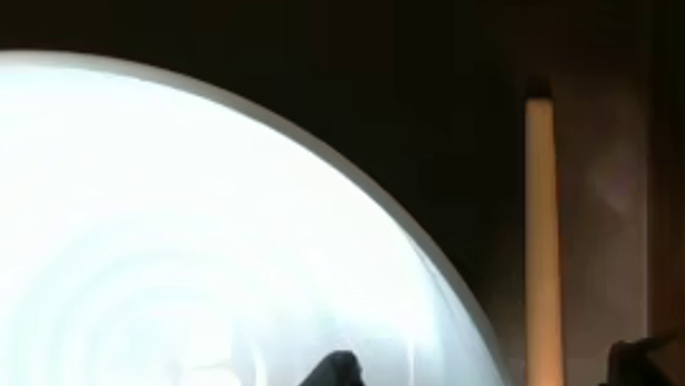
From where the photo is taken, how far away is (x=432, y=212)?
14.8 centimetres

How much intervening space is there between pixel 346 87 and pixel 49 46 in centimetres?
5.3

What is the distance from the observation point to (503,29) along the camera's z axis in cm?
13.8

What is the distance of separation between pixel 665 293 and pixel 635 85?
3.8cm

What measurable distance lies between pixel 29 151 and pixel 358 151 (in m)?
0.053

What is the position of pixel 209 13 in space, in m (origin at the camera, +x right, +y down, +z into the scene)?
(-0.023, -0.031, 0.146)

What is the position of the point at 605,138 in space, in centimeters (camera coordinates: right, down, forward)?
(4.6, -0.9, 13.9)

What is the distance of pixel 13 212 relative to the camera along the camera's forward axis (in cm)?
14.3

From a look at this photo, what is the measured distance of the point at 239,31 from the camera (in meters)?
0.146

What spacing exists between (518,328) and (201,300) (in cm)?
5.6

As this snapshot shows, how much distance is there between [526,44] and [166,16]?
0.063 meters

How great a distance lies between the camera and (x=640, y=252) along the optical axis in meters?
0.142

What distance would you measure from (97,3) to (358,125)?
0.050m

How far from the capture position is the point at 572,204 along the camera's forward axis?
14.2cm

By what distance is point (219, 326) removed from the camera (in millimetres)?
147

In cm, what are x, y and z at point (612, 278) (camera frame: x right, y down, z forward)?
(4.9, 1.5, 14.4)

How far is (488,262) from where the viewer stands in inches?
5.83

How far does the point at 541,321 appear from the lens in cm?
14.7
